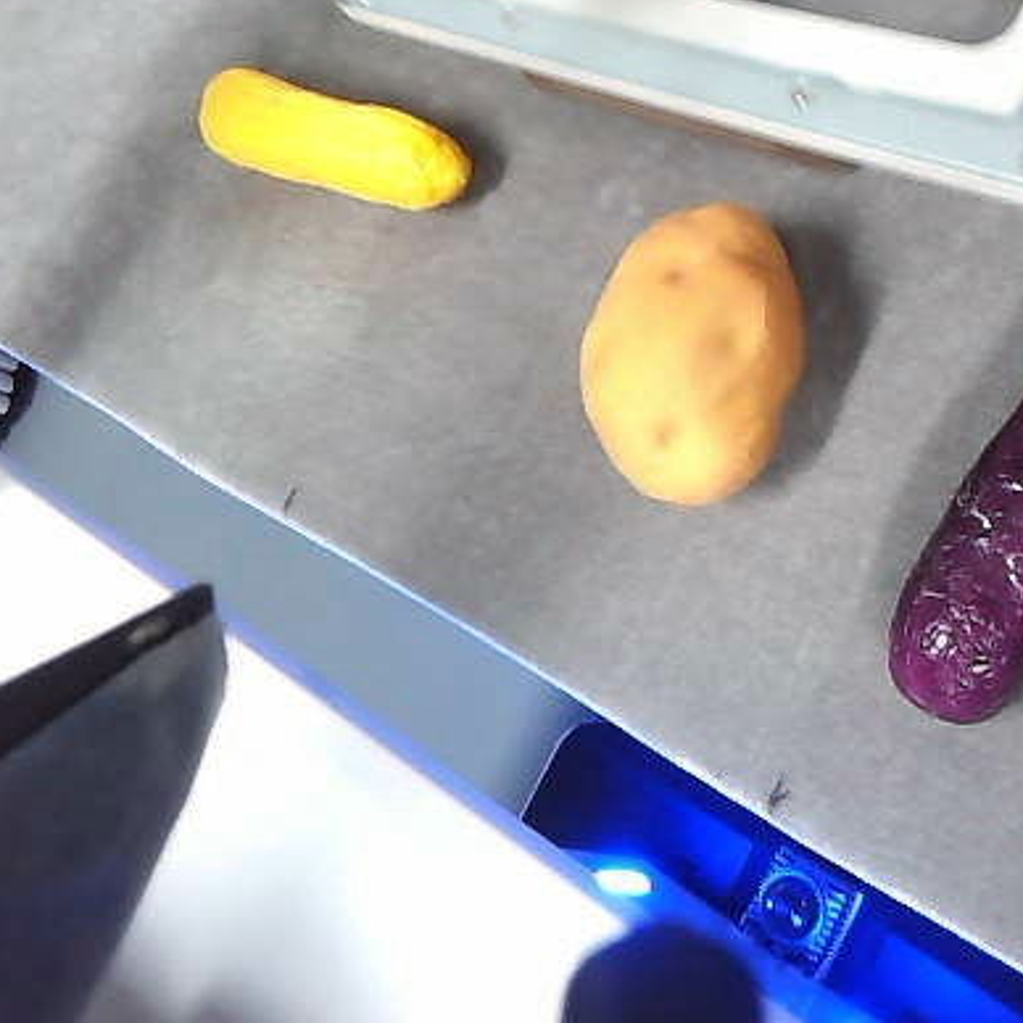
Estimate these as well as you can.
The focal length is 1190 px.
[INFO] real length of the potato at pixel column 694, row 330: 0.090 meters
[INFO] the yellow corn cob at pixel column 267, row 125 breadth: 0.035 meters
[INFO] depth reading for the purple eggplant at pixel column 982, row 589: 0.305 meters
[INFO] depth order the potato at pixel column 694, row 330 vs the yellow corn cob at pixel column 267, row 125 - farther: the yellow corn cob
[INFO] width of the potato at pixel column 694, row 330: 0.063 meters
